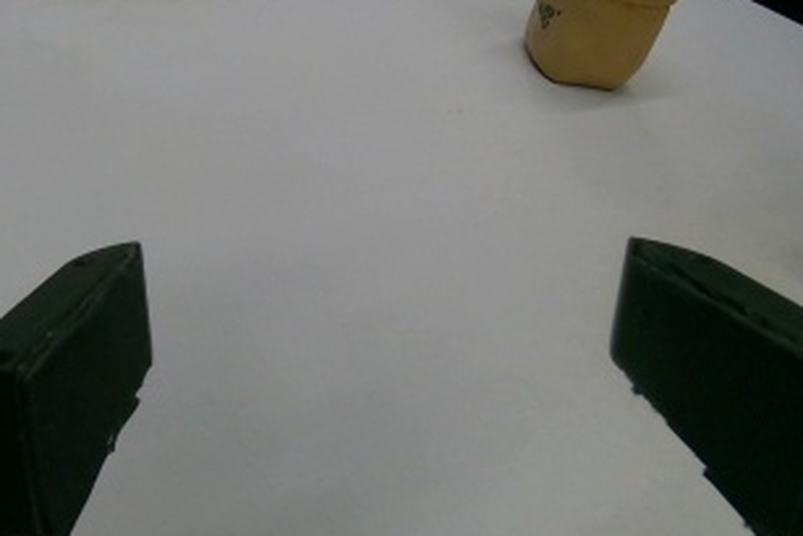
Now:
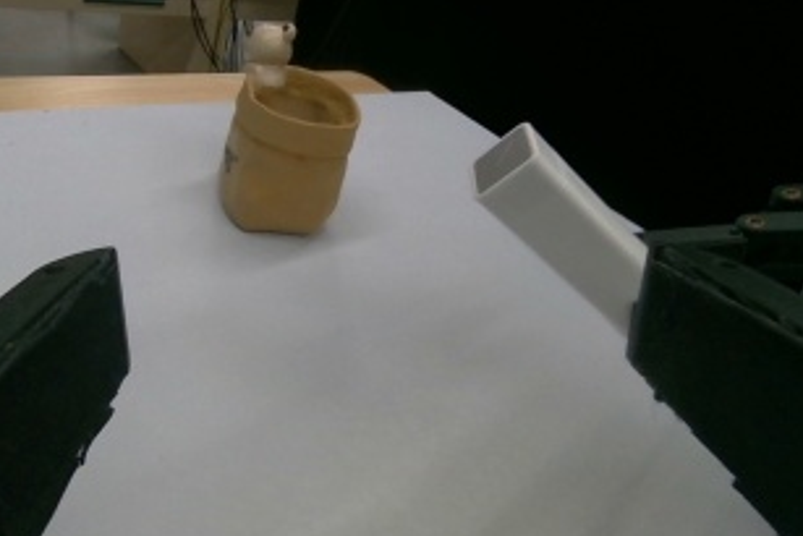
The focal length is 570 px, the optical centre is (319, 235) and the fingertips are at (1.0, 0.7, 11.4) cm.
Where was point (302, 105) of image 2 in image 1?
out of view
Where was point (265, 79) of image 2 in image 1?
out of view
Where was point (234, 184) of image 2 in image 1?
[551, 37]
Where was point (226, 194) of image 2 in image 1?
[538, 49]
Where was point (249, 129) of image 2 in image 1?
out of view
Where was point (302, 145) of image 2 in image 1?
out of view
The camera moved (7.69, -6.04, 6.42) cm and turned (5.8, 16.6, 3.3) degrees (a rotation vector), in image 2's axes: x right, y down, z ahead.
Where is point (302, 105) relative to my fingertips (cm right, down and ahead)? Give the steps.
Match in image 1: out of view, so can't triangulate
Depth by eye: about 34.8 cm
Right of the camera = (x - centre x) * depth / focal length = (302 - 319) * 34.8 / 570 = -1.0 cm
Down from the camera = (y - centre y) * depth / focal length = (105 - 235) * 34.8 / 570 = -7.9 cm
Offset = (right, down, depth) - fingertips = (-1.0, -7.9, 34.8) - (1.0, 0.7, 11.4) = (-2.0, -8.6, 23.4) cm
Between the fingers? no
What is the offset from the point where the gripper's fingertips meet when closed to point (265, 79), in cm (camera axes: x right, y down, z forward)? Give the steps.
Match in image 1: out of view, so can't triangulate
Depth by eye: about 31.4 cm
Right of the camera = (x - centre x) * depth / focal length = (265 - 319) * 31.4 / 570 = -3.0 cm
Down from the camera = (y - centre y) * depth / focal length = (79 - 235) * 31.4 / 570 = -8.6 cm
Offset = (right, down, depth) - fingertips = (-3.0, -8.6, 31.4) - (1.0, 0.7, 11.4) = (-4.0, -9.3, 20.0) cm
Between the fingers? no
